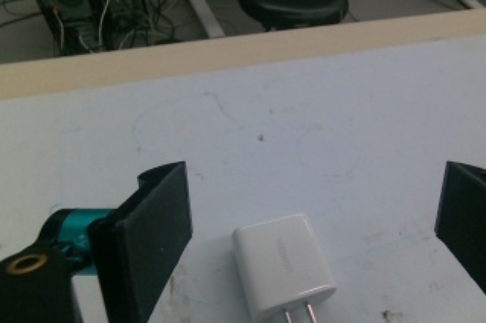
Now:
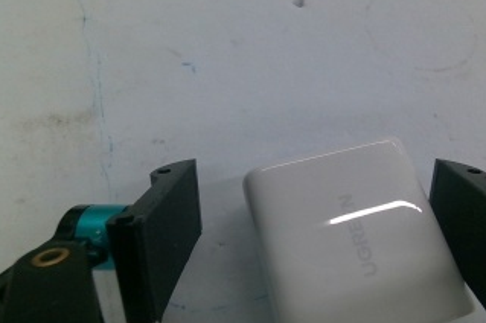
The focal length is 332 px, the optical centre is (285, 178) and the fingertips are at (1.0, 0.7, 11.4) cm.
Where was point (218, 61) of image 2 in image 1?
[215, 172]
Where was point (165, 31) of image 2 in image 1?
[185, 155]
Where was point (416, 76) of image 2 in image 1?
[324, 179]
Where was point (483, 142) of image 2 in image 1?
[358, 214]
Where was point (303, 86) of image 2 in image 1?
[263, 185]
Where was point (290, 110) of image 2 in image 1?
[255, 198]
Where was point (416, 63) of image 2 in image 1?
[324, 172]
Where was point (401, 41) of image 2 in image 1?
[316, 160]
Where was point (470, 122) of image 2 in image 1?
[351, 203]
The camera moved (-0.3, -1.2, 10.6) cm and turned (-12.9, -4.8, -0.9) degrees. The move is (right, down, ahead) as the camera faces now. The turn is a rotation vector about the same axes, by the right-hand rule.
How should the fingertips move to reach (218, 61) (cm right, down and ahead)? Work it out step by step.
In image 1: (215, 172)
Lens distortion: small
With the camera's turn undone = (215, 172) rotated by (12.9, 4.8, 0.9) degrees = (243, 95)
Shift in y = 95 - 61 = 34 px
Pixels from centre = 95 - 178 = -83 px
Depth = (focal length × move down - pixels from centre × move ahead) / shift = (332 × (-1.2) - (-83) × 10.6) / 34 = (-398.4 - (-879.8)) / 34 = 481.4 / 34 = 14.2 cm
Right of the camera = (x - centre x) × depth / focal length = (218 - 285) × 14.2 / 332 = -2.9 cm
Down from the camera = (y - centre y) × depth / focal length = (61 - 178) × 14.2 / 332 = -5.0 cm
Offset = (right, down, depth) - fingertips = (-2.9, -5.0, 14.2) - (1.0, 0.7, 11.4) = (-3.9, -5.7, 2.8) cm
Between the fingers? no
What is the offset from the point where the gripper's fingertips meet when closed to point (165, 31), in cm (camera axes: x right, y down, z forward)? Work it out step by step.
In image 1: (185, 155)
Lens distortion: small
With the camera's turn undone = (185, 155) rotated by (12.9, 4.8, 0.9) degrees = (212, 77)
Shift in x = 212 - 165 = 47 px
Pixels from centre = 212 - 285 = -73 px
Depth = (focal length × move right - pixels from centre × move ahead) / shift = (332 × (-0.3) - (-73) × 10.6) / 47 = (-99.6 - (-773.8)) / 47 = 674.2 / 47 = 14.3 cm
Right of the camera = (x - centre x) × depth / focal length = (165 - 285) × 14.3 / 332 = -5.2 cm
Down from the camera = (y - centre y) × depth / focal length = (31 - 178) × 14.3 / 332 = -6.3 cm
Offset = (right, down, depth) - fingertips = (-5.2, -6.3, 14.3) - (1.0, 0.7, 11.4) = (-6.2, -7.0, 2.9) cm
Between the fingers? no
